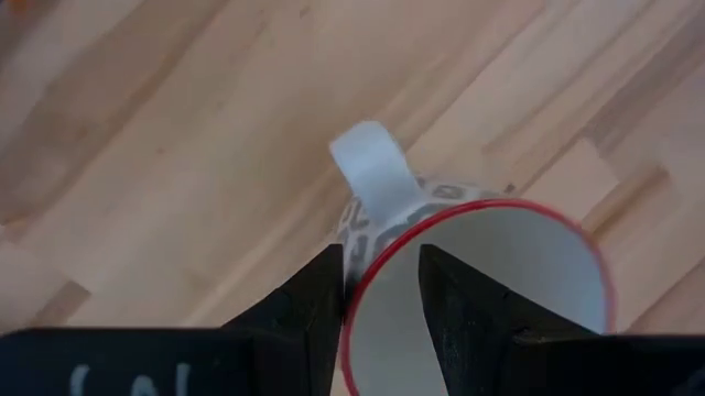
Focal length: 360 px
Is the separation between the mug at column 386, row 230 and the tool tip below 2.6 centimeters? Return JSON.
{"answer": true}
